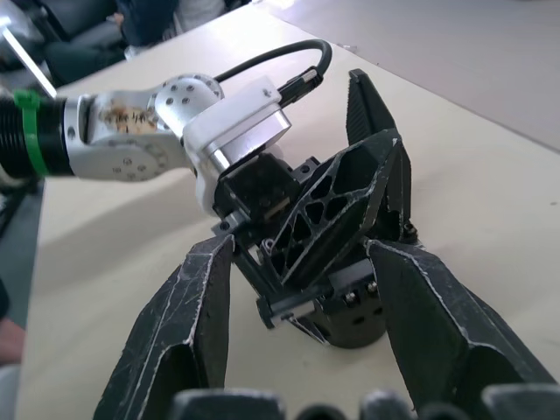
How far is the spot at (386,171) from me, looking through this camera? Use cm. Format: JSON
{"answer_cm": 10.6}
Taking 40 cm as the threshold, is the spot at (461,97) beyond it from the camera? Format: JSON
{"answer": false}
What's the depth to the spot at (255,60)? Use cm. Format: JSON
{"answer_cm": 26.1}
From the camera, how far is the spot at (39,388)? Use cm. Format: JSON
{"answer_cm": 21.5}
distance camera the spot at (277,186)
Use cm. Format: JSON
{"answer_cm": 16.7}
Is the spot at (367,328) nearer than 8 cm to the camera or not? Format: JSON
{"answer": false}
